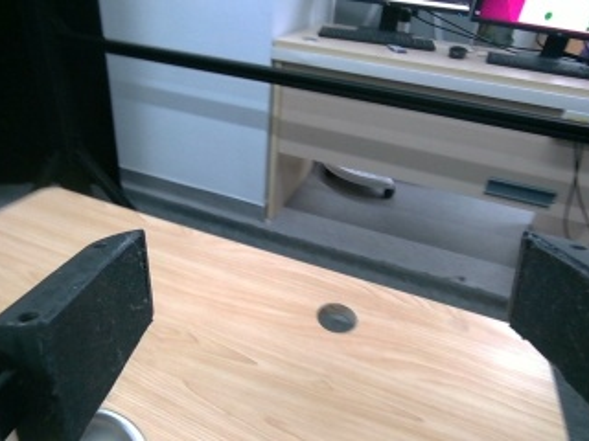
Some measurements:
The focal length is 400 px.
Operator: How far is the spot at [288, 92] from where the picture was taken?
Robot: Maybe 147 cm.
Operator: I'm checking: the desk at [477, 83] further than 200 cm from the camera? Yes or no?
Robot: no
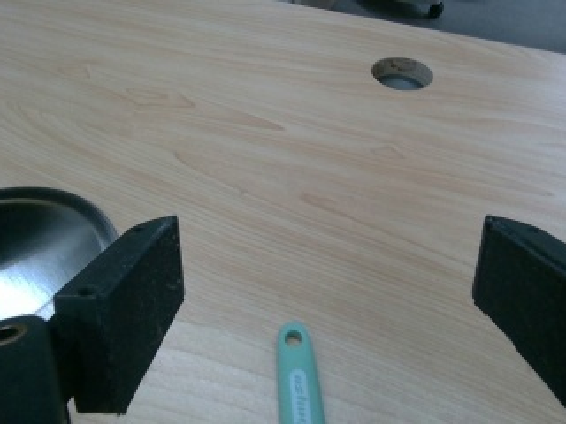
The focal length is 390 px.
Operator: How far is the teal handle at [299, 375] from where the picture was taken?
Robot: Maybe 16 cm.
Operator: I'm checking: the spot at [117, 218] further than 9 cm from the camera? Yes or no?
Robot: yes
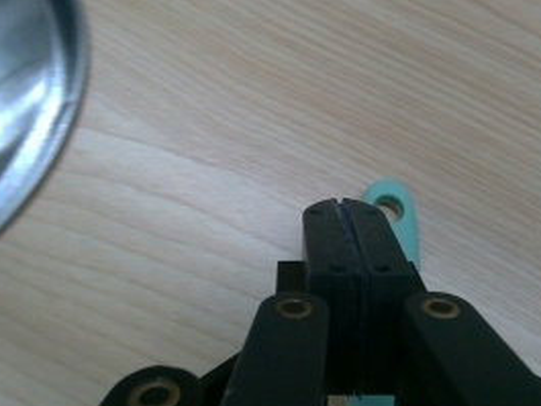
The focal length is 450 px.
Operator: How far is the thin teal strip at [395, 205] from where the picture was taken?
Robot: Maybe 12 cm.
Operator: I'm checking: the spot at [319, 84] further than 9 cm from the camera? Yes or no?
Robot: yes
